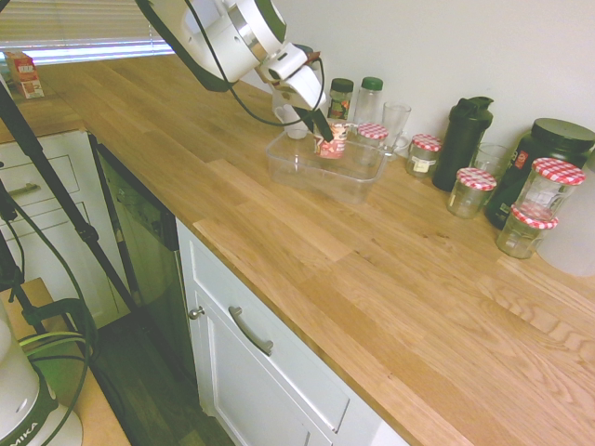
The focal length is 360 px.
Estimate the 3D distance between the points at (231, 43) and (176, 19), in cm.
12.0
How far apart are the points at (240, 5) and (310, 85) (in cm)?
17.7
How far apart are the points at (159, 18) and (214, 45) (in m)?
0.129
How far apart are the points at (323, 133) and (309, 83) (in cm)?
13.5
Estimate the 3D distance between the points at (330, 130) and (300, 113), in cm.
8.2
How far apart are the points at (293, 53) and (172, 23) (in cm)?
24.7
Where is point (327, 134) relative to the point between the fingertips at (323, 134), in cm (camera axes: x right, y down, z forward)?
0.6, 0.8, -3.5
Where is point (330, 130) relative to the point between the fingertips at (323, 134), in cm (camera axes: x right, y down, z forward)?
1.2, 0.1, -3.6
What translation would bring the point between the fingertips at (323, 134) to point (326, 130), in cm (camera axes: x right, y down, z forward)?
0.3, 0.2, -4.0
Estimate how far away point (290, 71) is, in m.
0.662
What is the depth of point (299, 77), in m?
0.668
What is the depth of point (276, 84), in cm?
73.5
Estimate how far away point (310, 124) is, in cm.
83.7
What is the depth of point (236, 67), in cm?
61.0
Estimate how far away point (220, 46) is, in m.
0.586
